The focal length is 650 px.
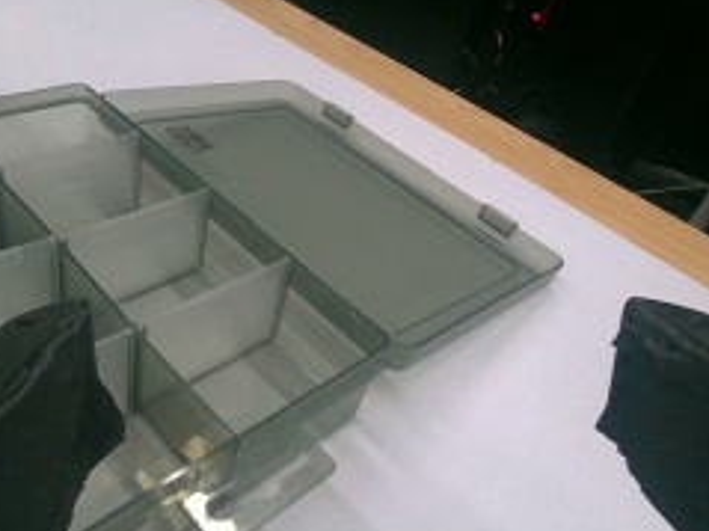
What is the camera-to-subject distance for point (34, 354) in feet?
0.244

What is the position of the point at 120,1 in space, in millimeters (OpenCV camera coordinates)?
(-176, -198, 476)

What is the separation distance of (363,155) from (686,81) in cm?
169.6

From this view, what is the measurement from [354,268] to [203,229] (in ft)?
0.242

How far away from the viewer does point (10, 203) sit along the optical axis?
0.735ft

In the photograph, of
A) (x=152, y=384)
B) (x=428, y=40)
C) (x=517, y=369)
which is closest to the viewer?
(x=152, y=384)

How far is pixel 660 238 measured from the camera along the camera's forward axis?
16.78 inches

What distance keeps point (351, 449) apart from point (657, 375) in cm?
15.1

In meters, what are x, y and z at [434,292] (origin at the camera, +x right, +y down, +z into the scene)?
(0.036, 0.012, 0.300)

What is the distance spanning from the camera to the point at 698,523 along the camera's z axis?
0.080 metres

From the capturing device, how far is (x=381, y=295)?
287mm

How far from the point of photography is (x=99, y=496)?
0.609ft

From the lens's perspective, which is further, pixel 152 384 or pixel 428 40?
pixel 428 40

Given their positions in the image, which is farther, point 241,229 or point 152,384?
point 241,229

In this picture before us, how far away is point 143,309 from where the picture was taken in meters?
0.248

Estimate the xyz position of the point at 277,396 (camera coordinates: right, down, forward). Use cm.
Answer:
(-2.8, 4.8, 23.2)

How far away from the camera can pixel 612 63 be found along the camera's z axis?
172.3 centimetres

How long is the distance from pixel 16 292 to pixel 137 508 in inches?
3.83

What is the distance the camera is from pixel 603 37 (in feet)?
5.816

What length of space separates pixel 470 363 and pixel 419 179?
0.136 m

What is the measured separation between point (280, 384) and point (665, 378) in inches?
6.59

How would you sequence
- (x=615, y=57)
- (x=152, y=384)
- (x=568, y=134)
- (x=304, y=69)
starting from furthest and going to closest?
(x=568, y=134) > (x=615, y=57) > (x=304, y=69) > (x=152, y=384)
